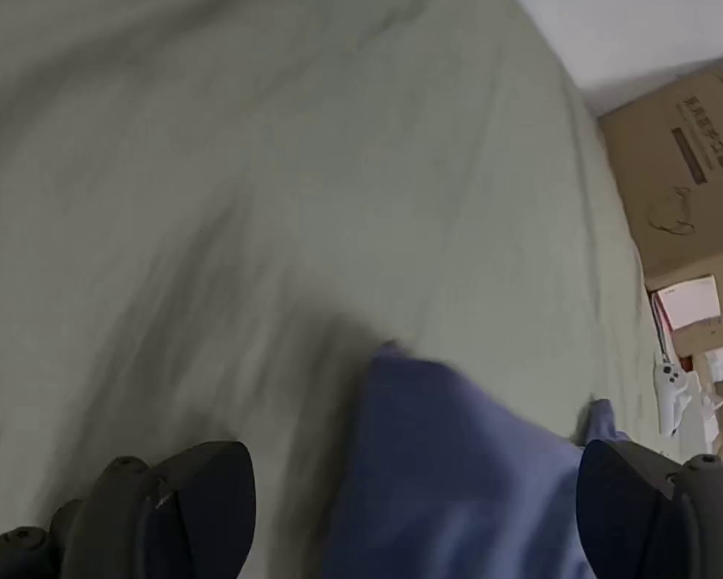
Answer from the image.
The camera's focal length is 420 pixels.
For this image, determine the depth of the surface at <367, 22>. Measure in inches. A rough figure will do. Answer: 9in
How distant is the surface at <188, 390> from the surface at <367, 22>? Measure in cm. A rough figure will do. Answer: 23cm
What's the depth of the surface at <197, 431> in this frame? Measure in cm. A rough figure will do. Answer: 10cm
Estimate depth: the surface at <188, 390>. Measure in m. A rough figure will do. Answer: 0.10m
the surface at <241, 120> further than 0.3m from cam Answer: No
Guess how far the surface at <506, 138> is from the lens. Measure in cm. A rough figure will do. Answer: 33cm
